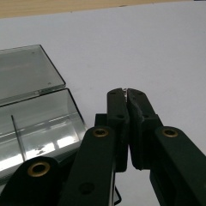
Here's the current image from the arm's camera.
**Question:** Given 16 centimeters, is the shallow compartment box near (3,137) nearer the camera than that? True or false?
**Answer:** False

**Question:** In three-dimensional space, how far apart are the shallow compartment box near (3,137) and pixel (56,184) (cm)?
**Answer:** About 17.1 centimeters

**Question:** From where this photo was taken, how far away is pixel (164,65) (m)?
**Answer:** About 0.314 meters

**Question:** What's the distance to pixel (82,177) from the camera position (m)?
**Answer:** About 0.054 meters

